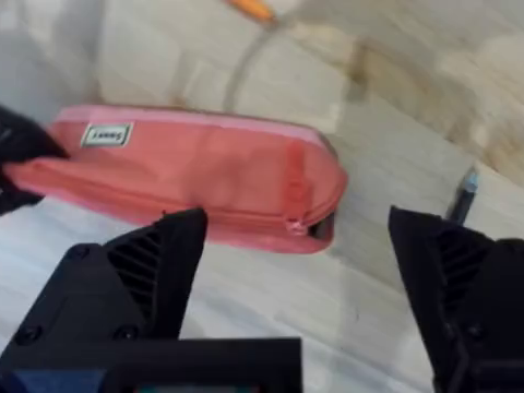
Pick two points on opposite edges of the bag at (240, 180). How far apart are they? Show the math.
Actual size ≈ 19.1 cm
Opposite edges: (68, 154), (339, 196)
Size in the image = sqrt((339 - 68)^2 + (196 - 154)^2) = 274 px
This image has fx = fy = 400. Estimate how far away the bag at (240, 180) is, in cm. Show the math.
Depth = focal length * actual size / size in the image = 400 * 19.1 / 274 = 27.9 cm
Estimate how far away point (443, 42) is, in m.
0.291
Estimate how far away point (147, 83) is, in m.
0.314
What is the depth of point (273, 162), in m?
0.274
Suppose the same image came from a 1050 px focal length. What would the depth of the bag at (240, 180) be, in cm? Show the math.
Depth = focal length * actual size / size in the image = 1050 * 19.1 / 274 = 73.2 cm
